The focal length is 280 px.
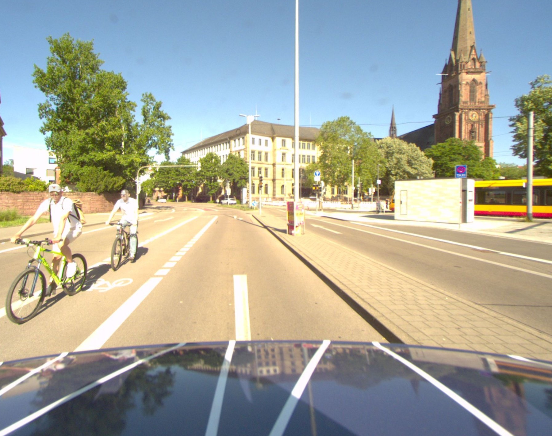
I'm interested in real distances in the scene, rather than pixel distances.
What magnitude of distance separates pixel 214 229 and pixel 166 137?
22.0 metres

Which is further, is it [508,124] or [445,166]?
[445,166]

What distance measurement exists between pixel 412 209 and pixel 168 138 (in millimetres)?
26796

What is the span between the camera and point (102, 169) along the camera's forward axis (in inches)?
1107

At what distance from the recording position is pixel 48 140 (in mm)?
29339

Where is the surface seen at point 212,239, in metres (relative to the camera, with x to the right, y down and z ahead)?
(-2.70, 0.89, 11.38)

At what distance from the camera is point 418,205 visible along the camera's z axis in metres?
20.3

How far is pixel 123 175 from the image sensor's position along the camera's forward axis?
30.1 meters

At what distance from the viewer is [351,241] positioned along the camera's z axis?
11225mm

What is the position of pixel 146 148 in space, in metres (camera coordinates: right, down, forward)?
(-16.53, -8.71, 32.71)

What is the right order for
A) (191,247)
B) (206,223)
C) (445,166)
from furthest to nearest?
(445,166), (206,223), (191,247)

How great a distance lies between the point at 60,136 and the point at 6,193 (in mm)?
14042

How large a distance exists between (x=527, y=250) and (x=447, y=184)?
29.5ft

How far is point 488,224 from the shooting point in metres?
19.9

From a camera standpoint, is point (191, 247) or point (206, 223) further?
point (206, 223)

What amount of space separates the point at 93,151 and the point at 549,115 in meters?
62.2

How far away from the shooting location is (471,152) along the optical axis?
84.7m

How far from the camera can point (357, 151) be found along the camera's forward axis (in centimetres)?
6387

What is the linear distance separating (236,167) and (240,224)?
4997cm

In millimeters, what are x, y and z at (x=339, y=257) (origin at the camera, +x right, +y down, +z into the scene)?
(1504, 980, 7502)

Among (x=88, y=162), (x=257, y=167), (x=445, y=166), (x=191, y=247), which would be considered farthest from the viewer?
(x=445, y=166)

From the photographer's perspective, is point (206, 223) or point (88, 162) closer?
point (206, 223)

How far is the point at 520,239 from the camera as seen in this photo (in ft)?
42.8
